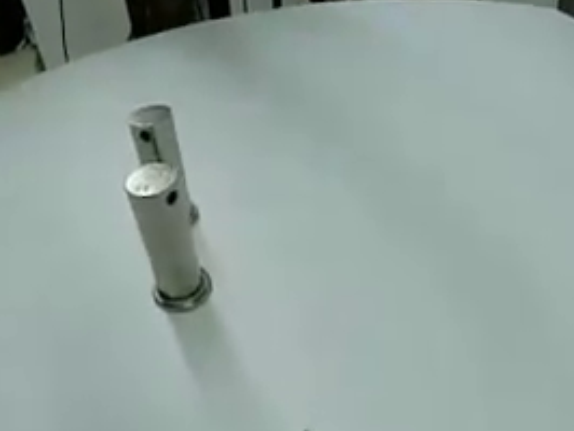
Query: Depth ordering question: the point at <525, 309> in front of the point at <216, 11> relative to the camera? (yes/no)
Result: yes
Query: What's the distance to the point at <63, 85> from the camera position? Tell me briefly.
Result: Somewhere near 39.5 cm.
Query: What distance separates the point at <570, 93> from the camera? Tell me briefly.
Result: About 40.5 cm from the camera.
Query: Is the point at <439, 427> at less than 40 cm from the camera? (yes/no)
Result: yes
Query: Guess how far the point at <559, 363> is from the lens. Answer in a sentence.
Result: It's 17.3 cm away.
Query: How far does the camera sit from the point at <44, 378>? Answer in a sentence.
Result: Its depth is about 16.5 cm.
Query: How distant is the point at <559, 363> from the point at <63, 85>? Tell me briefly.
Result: approx 44.2 cm
